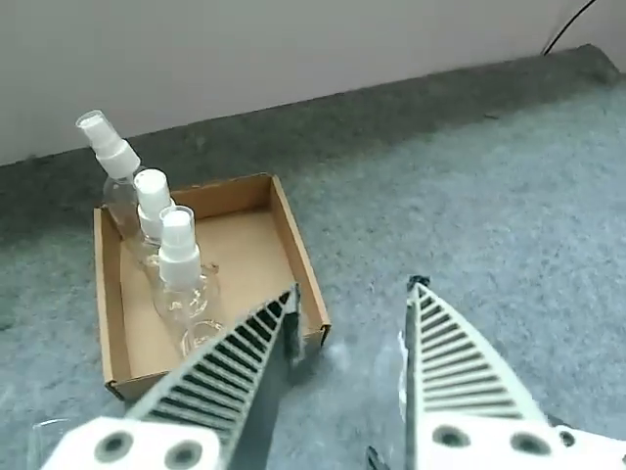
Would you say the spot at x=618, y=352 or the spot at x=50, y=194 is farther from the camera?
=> the spot at x=50, y=194
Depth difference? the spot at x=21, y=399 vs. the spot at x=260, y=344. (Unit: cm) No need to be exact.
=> approximately 20 cm
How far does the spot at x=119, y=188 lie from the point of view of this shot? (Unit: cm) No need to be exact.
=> approximately 30 cm
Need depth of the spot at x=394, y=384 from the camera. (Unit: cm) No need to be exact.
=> approximately 33 cm
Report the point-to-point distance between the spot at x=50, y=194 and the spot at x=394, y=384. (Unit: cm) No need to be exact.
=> approximately 35 cm
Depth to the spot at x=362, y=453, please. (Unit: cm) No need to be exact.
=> approximately 30 cm
